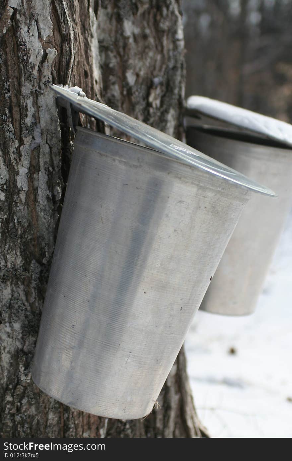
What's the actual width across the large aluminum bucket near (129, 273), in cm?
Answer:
17.8 cm
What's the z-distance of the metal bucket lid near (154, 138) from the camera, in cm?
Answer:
71.1 cm
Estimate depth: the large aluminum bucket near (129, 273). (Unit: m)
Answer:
0.763 m
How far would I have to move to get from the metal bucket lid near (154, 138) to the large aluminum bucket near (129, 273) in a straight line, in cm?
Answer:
15.7 cm
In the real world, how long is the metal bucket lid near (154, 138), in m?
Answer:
0.267 m
